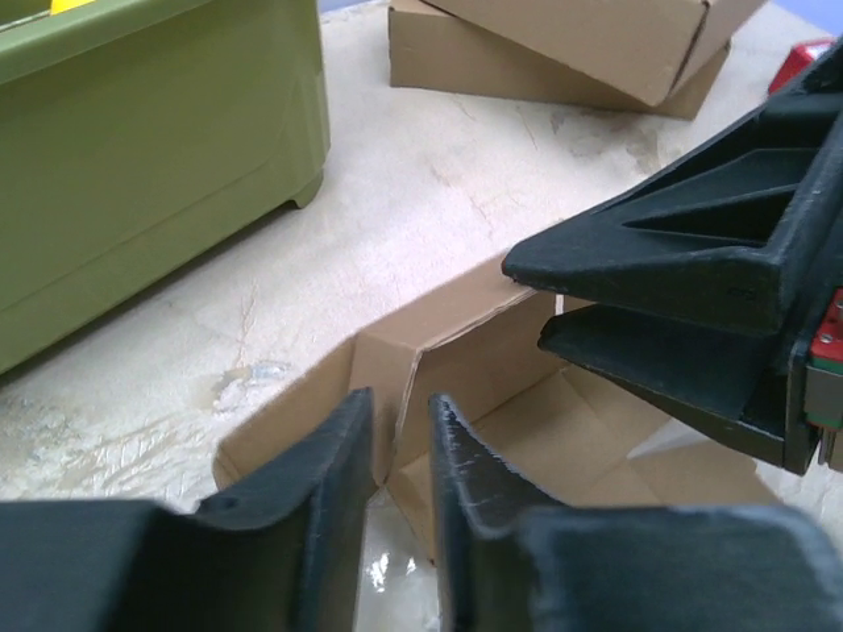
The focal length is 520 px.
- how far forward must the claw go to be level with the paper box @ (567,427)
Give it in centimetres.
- ~6.0 centimetres
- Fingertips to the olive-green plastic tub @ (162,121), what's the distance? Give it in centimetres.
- ~18.2 centimetres
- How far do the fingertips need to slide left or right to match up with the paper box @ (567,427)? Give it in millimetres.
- right 82 millimetres
